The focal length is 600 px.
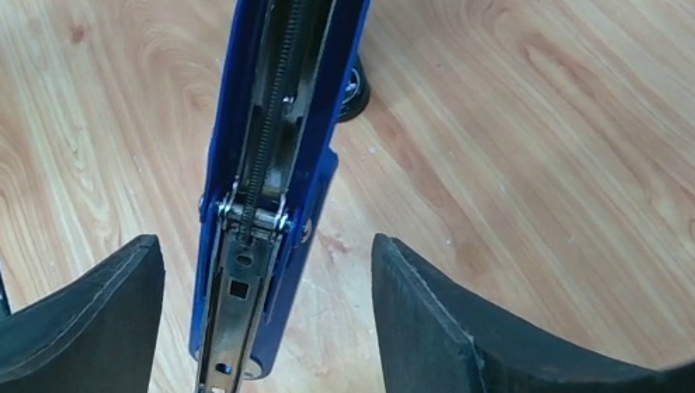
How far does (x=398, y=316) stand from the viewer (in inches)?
4.63

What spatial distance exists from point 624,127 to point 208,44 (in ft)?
0.84

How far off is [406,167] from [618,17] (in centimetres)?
14.4

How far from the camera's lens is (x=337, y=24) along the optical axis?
0.11m

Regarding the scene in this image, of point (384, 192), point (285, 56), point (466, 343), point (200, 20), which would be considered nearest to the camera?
point (466, 343)

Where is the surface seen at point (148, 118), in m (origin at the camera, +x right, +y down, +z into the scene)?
(-0.136, -0.053, 0.394)

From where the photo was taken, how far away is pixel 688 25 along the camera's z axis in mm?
344

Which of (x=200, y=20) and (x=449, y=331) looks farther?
(x=200, y=20)

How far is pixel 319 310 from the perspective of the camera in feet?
1.08

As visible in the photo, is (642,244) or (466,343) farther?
(642,244)

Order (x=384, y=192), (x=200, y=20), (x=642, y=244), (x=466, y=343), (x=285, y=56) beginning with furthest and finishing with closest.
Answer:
1. (x=200, y=20)
2. (x=384, y=192)
3. (x=642, y=244)
4. (x=285, y=56)
5. (x=466, y=343)

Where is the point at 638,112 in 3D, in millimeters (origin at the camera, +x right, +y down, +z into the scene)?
(149, -44, 334)

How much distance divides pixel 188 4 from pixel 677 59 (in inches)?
11.99

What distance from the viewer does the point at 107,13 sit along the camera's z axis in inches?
17.06

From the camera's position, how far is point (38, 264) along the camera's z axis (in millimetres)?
374

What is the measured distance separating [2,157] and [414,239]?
0.986 ft

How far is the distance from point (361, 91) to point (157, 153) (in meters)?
0.14

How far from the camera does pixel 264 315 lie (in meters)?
0.16

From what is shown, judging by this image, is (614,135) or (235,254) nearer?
(235,254)

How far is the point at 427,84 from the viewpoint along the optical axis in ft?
1.19

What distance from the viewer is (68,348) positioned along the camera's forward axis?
79mm

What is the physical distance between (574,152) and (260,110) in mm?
253

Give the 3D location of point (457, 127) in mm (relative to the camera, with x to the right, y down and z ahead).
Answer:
(60, -39, 350)
